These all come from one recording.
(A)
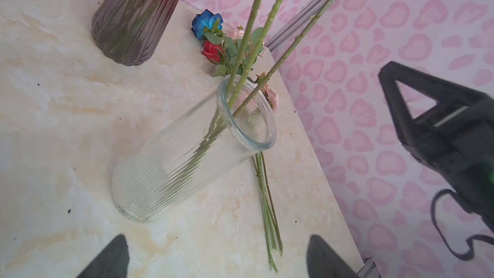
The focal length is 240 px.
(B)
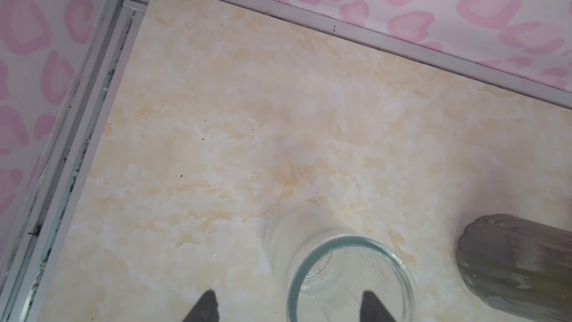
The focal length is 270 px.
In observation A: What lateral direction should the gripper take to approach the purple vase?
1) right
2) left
2) left
